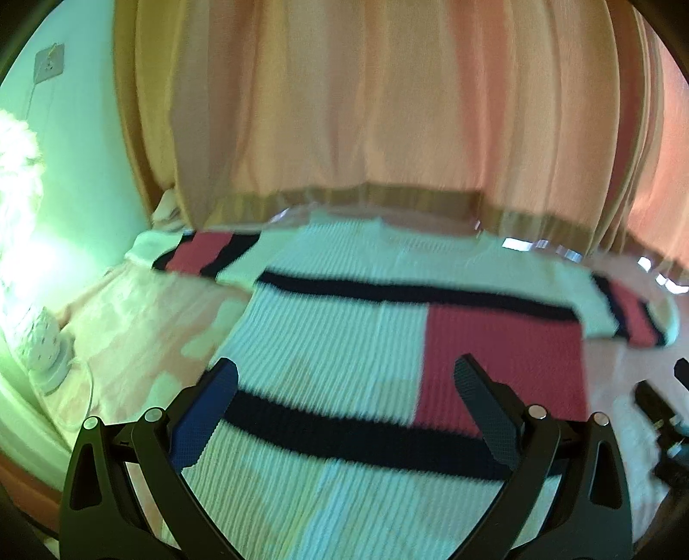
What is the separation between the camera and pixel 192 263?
42.2cm

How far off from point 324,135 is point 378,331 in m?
0.352

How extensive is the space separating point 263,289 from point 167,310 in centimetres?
16.0

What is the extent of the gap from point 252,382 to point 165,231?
1.609 feet

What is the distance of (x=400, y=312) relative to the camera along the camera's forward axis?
31.4cm

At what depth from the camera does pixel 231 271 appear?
403 millimetres

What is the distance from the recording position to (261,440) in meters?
0.195

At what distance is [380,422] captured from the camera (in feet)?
0.682

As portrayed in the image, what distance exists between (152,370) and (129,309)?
16.4 centimetres

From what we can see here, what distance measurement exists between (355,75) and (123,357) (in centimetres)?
56.5

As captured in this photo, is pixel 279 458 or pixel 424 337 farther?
pixel 424 337

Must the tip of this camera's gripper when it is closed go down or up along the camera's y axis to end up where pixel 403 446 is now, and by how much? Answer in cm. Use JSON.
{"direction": "down", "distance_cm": 10.4}

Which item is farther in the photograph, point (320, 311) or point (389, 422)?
point (320, 311)

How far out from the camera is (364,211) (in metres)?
0.527

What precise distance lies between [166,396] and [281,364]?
0.142 metres

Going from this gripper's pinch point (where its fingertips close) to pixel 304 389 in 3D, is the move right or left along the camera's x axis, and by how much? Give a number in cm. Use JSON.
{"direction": "left", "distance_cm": 3.7}

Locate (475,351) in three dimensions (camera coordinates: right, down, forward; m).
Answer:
(0.145, 0.076, 0.259)

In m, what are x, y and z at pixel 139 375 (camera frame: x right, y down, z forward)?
(-0.253, 0.117, 0.242)

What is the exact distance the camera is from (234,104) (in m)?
0.381

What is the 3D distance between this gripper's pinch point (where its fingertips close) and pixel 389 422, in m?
0.125

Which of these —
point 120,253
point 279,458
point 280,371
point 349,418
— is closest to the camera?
point 279,458

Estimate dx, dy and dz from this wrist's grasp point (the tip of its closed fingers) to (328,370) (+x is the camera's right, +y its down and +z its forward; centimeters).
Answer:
(-1.4, 5.4, 12.4)

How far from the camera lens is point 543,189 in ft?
1.164

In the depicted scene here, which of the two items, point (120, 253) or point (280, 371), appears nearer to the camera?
point (280, 371)

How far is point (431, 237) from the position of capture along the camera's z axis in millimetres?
456

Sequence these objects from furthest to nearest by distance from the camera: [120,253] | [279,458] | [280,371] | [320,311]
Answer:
[120,253]
[320,311]
[280,371]
[279,458]

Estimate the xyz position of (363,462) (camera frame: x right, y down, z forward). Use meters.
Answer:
(0.017, 0.147, 0.179)
